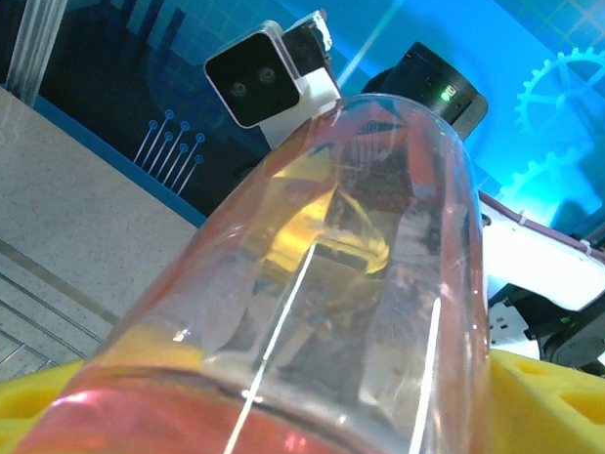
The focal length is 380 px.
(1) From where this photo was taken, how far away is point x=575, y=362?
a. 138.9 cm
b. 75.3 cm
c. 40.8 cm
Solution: c. 40.8 cm
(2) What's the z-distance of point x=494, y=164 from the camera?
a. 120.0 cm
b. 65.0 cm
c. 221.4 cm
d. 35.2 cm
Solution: b. 65.0 cm
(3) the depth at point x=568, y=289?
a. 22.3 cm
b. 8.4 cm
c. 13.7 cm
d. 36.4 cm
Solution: d. 36.4 cm
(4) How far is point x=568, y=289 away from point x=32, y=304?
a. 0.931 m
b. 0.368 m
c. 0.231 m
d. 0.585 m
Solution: d. 0.585 m
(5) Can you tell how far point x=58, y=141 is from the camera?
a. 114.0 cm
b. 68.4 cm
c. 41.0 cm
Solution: b. 68.4 cm
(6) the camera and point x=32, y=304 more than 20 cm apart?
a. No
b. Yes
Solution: b. Yes
